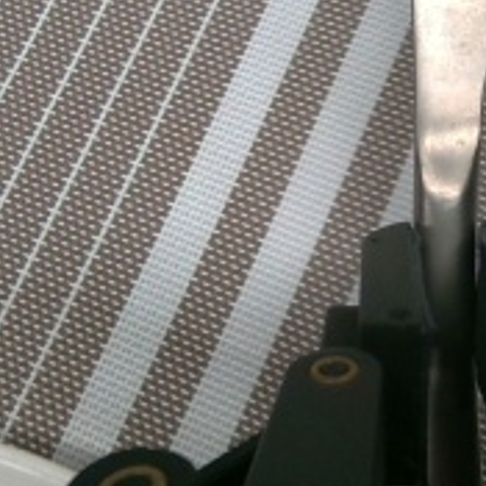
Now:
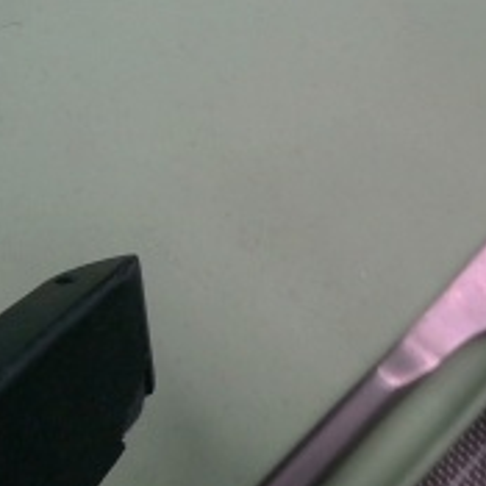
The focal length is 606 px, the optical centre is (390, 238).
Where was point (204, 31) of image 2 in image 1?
out of view
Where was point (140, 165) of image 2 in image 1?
out of view
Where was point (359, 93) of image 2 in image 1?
out of view
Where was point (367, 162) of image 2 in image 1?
out of view
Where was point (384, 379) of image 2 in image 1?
out of view
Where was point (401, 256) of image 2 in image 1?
out of view
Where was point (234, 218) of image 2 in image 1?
out of view
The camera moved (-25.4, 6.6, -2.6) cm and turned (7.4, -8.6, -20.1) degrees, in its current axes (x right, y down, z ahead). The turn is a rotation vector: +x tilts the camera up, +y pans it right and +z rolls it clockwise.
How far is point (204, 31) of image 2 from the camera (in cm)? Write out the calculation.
Match in image 1: out of view, so can't triangulate
Depth ≈ 19.1 cm
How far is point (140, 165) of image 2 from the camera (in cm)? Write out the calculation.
Match in image 1: out of view, so can't triangulate
Depth ≈ 17.8 cm
